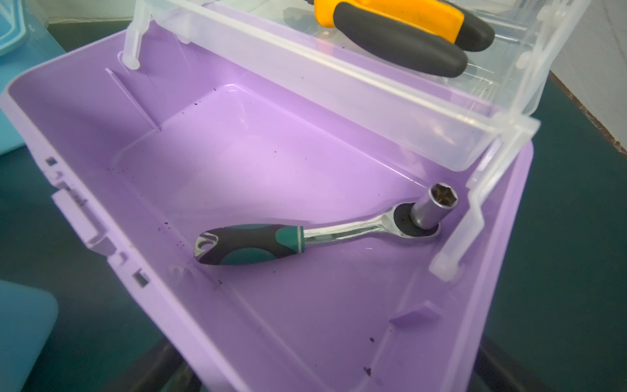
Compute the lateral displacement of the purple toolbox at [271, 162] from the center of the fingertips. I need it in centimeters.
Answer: 4.0 centimeters to the left.
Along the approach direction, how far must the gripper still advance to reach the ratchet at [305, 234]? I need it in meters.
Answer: About 0.062 meters.
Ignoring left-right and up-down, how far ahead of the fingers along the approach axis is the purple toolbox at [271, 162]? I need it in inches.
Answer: About 4.8 inches.
